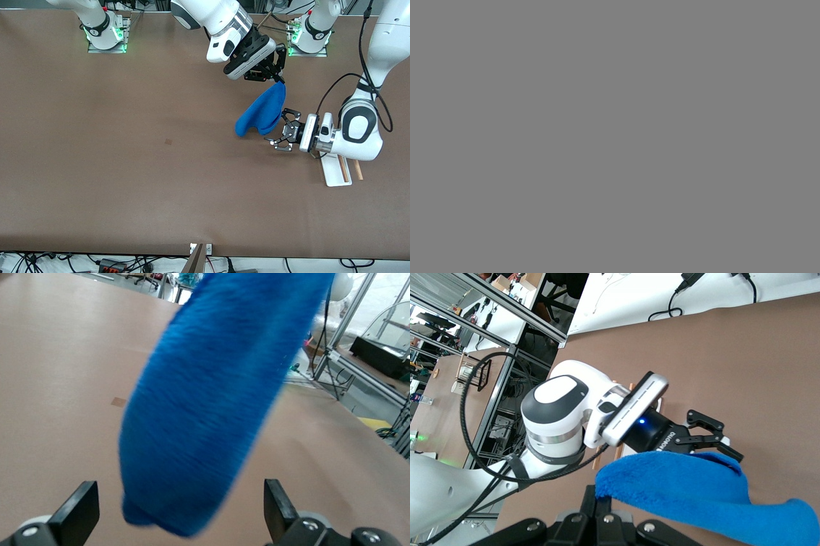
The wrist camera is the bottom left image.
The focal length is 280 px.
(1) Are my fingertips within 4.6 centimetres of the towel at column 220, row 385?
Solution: no
